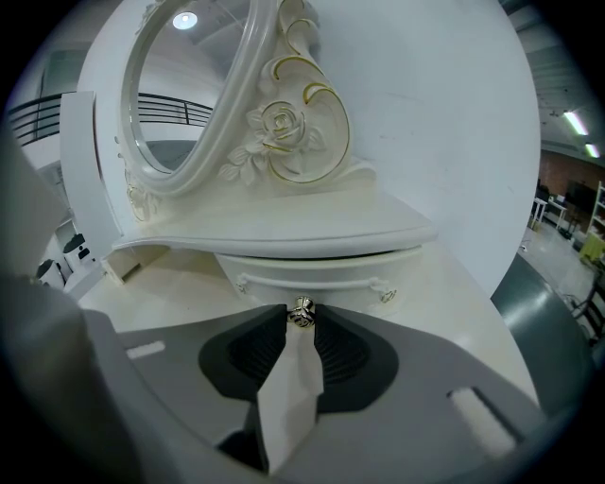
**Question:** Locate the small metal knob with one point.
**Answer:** (302,311)

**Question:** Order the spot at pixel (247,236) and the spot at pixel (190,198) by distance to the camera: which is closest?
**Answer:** The spot at pixel (247,236)

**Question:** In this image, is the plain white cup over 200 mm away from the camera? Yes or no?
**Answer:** Not in frame

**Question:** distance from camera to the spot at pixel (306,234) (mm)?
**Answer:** ~93 mm

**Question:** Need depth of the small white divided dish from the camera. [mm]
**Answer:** Can't see any small white divided dish

